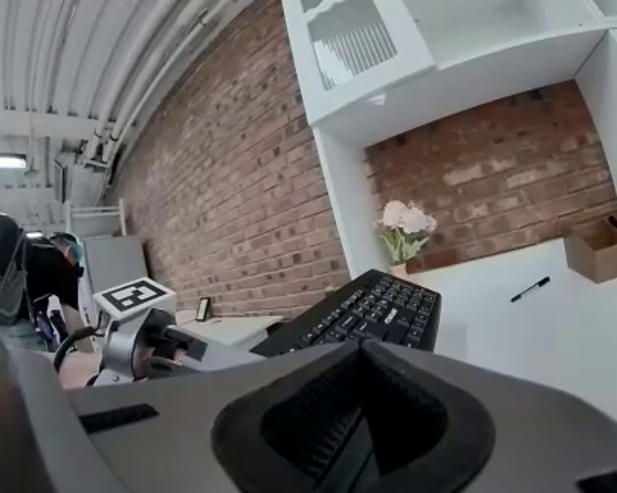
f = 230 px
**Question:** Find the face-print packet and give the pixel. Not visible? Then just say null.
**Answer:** null

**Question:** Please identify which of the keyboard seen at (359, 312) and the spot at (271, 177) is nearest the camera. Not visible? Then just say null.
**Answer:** The keyboard seen at (359, 312)

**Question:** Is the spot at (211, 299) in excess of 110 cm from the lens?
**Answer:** Yes

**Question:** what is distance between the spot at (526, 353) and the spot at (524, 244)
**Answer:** 43.6 cm

